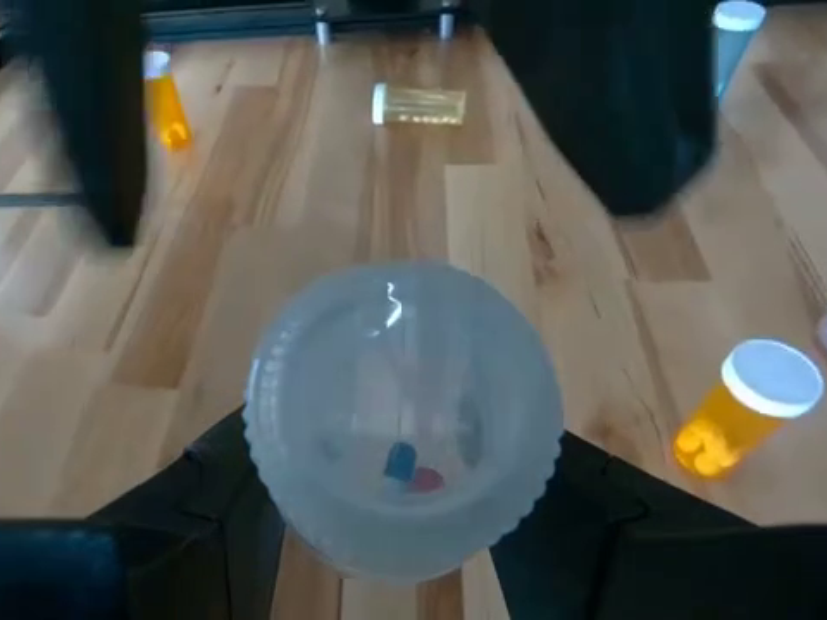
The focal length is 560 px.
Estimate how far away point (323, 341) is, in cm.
7.1
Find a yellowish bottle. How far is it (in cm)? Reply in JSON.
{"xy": [422, 105], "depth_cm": 38.6}
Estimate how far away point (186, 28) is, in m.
0.518
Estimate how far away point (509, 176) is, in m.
0.349
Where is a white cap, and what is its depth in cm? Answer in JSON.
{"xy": [771, 376], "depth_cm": 17.9}
